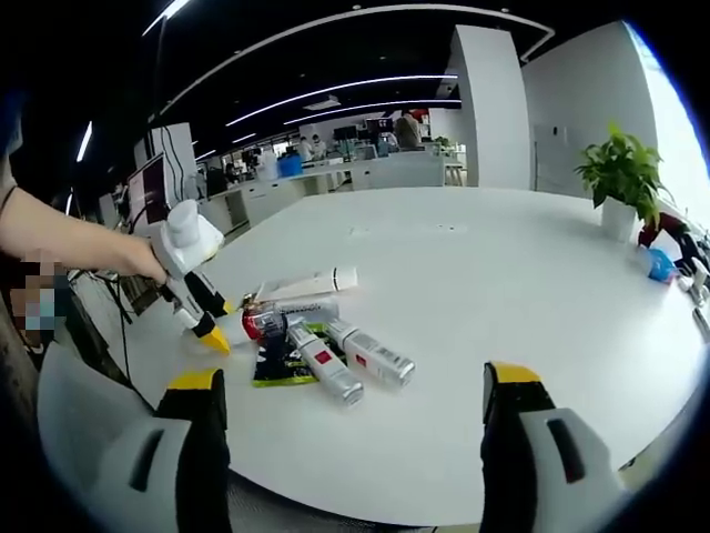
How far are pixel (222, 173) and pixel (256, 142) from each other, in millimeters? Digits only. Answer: 2737
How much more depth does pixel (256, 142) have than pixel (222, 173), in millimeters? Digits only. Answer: 2051
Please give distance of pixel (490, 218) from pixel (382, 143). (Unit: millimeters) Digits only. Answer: 4286
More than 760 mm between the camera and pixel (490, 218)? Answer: No
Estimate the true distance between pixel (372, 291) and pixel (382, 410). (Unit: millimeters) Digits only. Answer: 207
